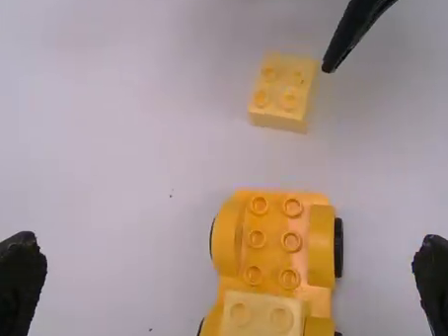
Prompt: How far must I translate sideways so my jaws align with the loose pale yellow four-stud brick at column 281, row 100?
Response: right: 3.0 cm

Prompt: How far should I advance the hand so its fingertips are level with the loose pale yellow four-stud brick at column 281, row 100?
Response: 12.3 cm

